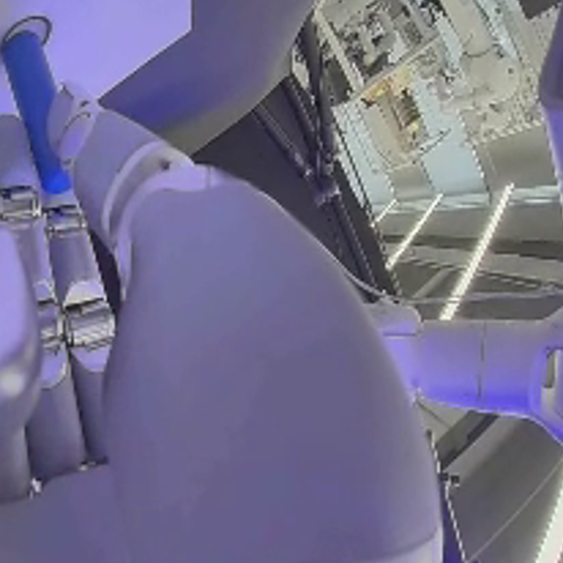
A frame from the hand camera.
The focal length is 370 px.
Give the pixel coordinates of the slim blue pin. (x=31, y=97)
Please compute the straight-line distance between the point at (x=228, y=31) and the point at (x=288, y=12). ~8.7 centimeters
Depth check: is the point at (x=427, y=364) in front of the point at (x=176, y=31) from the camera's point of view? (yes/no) no
